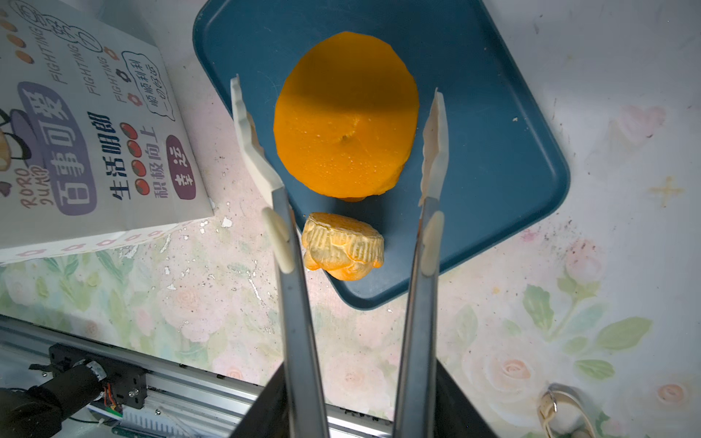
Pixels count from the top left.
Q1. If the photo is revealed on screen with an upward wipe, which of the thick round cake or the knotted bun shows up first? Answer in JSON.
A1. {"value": "the knotted bun"}

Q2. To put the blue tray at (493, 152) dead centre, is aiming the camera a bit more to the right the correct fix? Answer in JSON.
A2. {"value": "yes"}

